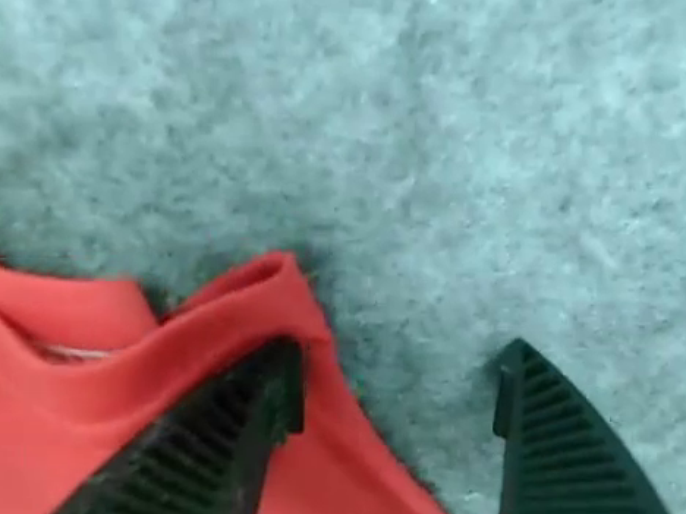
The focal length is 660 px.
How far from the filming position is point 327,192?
0.401 feet

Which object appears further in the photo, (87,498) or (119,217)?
(119,217)

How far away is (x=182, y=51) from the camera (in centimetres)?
11.2

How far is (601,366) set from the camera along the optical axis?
0.138 meters

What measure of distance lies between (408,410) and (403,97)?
0.070 m

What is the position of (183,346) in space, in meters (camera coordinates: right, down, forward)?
(-0.029, 0.016, 0.122)

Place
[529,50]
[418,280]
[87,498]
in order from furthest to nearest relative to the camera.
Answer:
[418,280] > [529,50] > [87,498]

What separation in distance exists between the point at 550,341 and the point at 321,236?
5.2 cm

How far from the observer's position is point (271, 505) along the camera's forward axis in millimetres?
135

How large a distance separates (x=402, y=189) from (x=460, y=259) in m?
0.019

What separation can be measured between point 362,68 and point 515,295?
54mm

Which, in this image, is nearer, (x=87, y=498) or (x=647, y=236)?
(x=87, y=498)

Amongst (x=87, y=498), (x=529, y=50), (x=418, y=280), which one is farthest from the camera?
(x=418, y=280)

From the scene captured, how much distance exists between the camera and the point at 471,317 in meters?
0.134

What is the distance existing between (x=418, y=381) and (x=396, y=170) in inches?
1.92

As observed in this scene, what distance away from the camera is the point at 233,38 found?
110 millimetres

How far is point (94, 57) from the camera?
0.113m

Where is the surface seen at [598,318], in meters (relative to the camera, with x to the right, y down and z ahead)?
(0.051, 0.012, 0.133)

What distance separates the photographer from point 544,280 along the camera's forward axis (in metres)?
0.129

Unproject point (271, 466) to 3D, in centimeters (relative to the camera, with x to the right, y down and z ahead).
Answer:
(-1.4, 4.2, 13.2)

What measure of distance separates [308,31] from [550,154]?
1.84 inches

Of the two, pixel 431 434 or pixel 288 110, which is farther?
pixel 431 434

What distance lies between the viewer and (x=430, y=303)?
134mm
